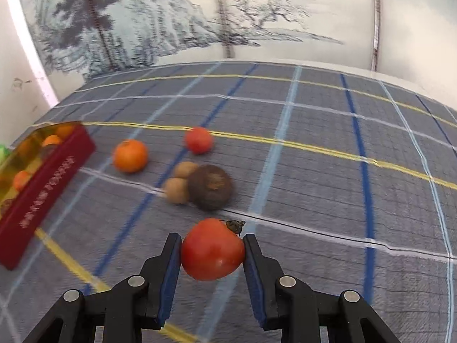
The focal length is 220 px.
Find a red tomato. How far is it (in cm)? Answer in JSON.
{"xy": [212, 254], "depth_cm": 9.7}
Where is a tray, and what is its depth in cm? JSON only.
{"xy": [42, 183], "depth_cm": 21.7}
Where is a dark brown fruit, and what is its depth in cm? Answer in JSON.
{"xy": [210, 187], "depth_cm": 18.0}
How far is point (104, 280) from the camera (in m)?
0.156
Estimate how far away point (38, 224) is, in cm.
21.1
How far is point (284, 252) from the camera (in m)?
0.153
